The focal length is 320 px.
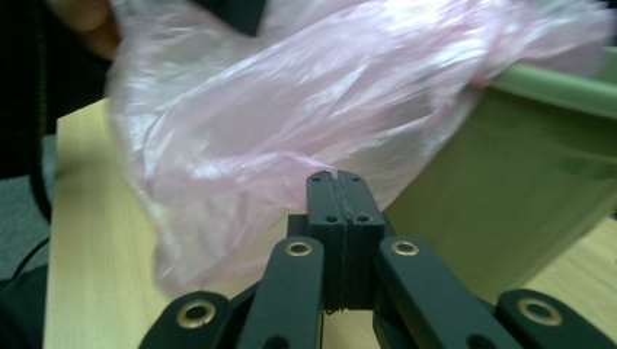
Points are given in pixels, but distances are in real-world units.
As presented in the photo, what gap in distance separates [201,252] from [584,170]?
0.181m

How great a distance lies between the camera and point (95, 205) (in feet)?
0.988

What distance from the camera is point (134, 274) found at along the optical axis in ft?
0.816

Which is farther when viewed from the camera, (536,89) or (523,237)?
(523,237)

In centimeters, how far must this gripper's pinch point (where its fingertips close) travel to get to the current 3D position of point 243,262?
5.3

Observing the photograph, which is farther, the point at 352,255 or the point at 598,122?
the point at 598,122

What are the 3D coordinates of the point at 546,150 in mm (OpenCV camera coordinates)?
(116, -12, 153)

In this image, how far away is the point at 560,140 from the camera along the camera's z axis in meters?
0.147

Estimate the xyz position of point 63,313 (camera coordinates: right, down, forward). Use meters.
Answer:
(-0.169, 0.096, 0.218)

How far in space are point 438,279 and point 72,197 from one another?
355mm

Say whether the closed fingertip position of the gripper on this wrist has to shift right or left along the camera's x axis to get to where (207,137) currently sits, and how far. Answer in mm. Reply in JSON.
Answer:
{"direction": "left", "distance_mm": 53}

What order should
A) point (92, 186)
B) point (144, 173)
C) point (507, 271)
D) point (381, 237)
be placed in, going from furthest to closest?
point (92, 186)
point (507, 271)
point (144, 173)
point (381, 237)

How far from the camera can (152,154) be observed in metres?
0.128

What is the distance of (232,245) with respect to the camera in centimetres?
13.5

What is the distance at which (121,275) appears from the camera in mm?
246

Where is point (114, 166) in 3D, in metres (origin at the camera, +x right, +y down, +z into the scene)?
(-0.217, -0.009, 0.353)

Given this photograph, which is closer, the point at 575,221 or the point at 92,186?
the point at 575,221

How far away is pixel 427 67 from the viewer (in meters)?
0.148

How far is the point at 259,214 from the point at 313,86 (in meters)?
0.064

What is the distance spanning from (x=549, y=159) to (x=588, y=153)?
0.015 m

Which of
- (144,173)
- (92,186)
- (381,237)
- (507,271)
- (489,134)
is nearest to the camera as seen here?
(381,237)

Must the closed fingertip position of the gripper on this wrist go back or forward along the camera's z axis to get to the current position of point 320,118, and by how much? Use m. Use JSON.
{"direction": "forward", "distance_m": 0.027}

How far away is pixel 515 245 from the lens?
18.9 centimetres

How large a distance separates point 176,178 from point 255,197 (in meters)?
0.033

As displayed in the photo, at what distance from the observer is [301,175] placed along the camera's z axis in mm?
140

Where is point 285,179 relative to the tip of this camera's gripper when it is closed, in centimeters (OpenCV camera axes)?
(-1.8, -0.4, 2.6)

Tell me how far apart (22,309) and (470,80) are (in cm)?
40.7
